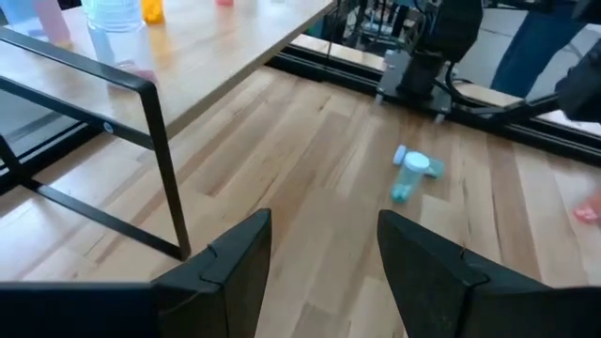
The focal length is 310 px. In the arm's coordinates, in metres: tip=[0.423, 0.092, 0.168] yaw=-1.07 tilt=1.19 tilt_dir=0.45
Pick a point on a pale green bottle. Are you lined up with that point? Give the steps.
Pale green bottle: at (409, 176)
Spot straight below the gripper: below the picture
Offset right in the picture: about 0.127 m
Offset up in the picture: about 0.184 m
Picture right, in the arm's axes = (cos(yaw), sin(yaw)) = (cos(-1.07), sin(-1.07)) = (0.480, -0.877)
Picture up, in the arm's axes = (-sin(yaw), cos(yaw)) = (0.877, 0.480)
Move = offset right * picture right + offset up * picture up = 0.127 * (0.480, -0.877) + 0.184 * (0.877, 0.480) = (0.222, -0.023) m
New position = tip + move = (0.423, 0.092) + (0.222, -0.023) = (0.645, 0.069) m
Length of the move = sqrt(0.222^2 + (-0.023)^2) = 0.223 m
Lined up (within 0.02 m)? 0.223 >= 0.02, so no
